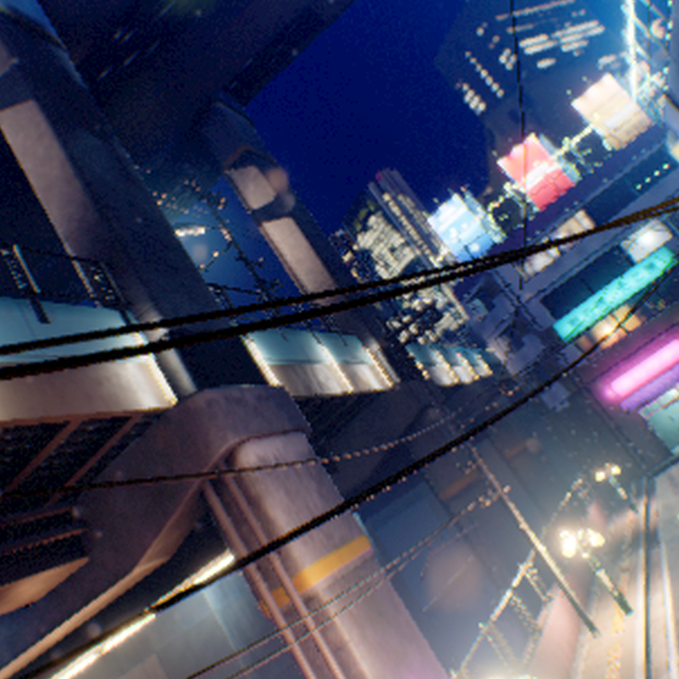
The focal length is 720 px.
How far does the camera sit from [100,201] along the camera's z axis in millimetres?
16939

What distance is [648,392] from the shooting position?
41.4 metres

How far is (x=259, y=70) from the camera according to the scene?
34302mm

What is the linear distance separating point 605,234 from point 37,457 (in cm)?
3744

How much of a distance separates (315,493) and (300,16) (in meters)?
24.6

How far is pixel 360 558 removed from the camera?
16233 millimetres

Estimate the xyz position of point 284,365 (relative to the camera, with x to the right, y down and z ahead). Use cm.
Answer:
(-167, 70, 2144)

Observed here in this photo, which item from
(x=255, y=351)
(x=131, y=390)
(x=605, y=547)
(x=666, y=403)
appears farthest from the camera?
(x=666, y=403)

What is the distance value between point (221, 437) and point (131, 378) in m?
2.19

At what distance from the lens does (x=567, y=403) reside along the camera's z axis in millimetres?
43985

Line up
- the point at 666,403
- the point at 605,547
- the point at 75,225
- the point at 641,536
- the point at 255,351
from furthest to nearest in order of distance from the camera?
the point at 666,403 > the point at 605,547 > the point at 641,536 > the point at 255,351 > the point at 75,225

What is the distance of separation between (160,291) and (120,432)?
3498 mm

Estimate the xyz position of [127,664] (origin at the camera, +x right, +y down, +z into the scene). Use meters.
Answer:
(-8.01, 12.06, 27.67)

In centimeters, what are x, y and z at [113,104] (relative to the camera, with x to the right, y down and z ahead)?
(-970, -1011, 2999)

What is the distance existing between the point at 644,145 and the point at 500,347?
15.0m

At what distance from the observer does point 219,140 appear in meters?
31.9

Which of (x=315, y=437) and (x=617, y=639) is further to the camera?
(x=315, y=437)

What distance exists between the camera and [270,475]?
1524cm

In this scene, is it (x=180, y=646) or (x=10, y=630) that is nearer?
(x=10, y=630)

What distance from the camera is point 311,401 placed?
22611 millimetres

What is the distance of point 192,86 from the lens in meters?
29.8

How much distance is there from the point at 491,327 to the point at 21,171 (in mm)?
29412
